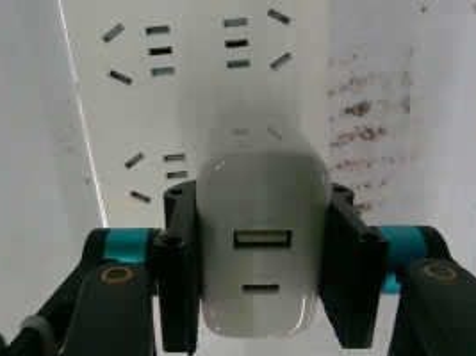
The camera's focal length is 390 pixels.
1. Measure the width of the white charger from the image.
Approximately 3.1 cm
